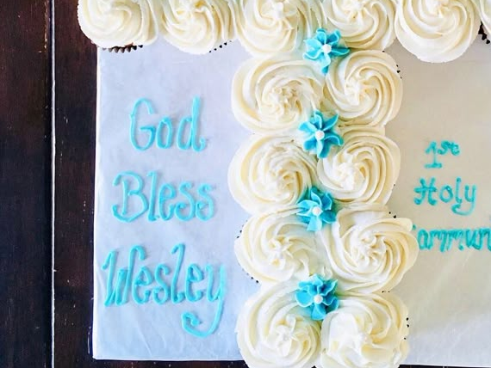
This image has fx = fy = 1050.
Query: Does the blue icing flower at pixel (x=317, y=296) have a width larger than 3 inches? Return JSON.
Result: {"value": false}
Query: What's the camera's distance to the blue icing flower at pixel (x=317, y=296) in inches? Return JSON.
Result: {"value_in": 32.6}
